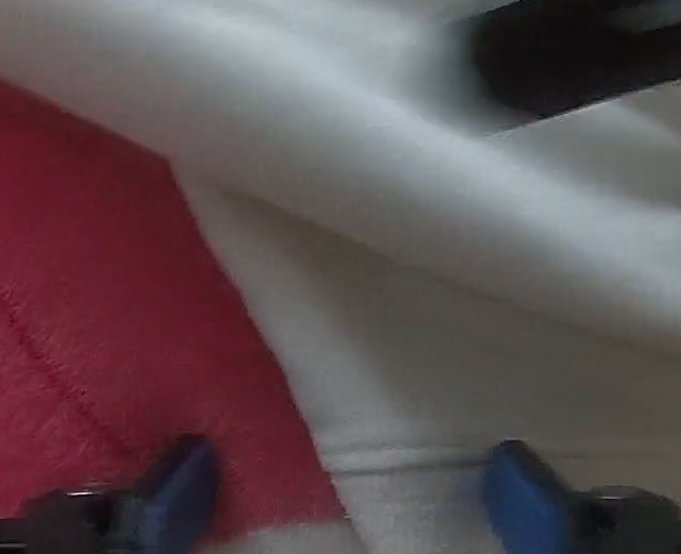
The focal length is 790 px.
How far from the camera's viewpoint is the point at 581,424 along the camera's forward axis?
6.18 inches

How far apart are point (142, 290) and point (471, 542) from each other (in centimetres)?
8.1

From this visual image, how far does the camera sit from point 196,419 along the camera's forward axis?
0.151 meters

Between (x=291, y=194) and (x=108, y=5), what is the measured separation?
2.16 inches

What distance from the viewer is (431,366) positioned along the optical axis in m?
0.152

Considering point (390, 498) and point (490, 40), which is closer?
point (490, 40)

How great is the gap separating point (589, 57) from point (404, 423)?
0.081 m

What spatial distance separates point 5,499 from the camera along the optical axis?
136 millimetres

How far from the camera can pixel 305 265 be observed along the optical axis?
0.505 ft

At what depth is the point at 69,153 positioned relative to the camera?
157 millimetres

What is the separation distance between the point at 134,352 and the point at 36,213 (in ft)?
0.113

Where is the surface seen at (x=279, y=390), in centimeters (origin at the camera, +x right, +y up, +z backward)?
(-1.2, -2.2, -15.5)

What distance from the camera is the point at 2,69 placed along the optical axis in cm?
15.5

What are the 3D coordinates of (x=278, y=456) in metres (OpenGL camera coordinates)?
(-0.012, -0.035, -0.152)

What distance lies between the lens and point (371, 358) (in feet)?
0.494

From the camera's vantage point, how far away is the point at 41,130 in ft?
0.513

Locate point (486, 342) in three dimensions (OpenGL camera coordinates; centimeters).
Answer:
(2.9, -1.3, -15.6)

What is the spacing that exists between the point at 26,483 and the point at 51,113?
0.248ft

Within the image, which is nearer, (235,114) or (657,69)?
(657,69)

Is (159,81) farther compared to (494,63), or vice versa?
(159,81)

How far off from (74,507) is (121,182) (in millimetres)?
80
